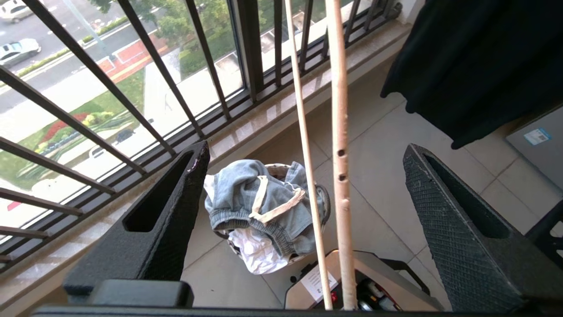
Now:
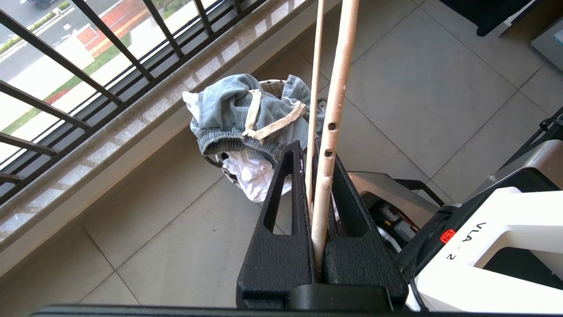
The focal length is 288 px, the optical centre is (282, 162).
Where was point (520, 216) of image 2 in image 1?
out of view
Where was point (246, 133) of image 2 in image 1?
[252, 215]
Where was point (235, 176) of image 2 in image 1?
[238, 248]
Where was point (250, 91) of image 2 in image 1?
[258, 177]
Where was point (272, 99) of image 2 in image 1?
[277, 185]
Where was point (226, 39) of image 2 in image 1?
[241, 122]
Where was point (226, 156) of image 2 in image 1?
[232, 228]
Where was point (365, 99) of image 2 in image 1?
[359, 176]
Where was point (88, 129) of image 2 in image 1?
[114, 194]
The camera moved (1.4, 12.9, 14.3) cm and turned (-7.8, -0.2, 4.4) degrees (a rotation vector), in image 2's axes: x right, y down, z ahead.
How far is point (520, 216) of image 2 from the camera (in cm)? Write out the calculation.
In image 1: out of view, so can't triangulate
Estimated depth ≈ 29.9 cm
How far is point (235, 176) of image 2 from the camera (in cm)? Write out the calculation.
In image 1: (238, 248)
Lens distortion: small
Without the rotation = (238, 248) rotated by (7.8, 0.2, -4.4) degrees = (245, 210)
Disparity in y = 210 - 176 = 34 px
Pixels from centre = 210 - 162 = 48 px
Depth = (focal length × move down - pixels from centre × move ahead) / disparity = (288 × 12.9 - 48 × 14.3) / 34 = (3715.2 - 686.4) / 34 = 3028.8 / 34 = 89.1 cm
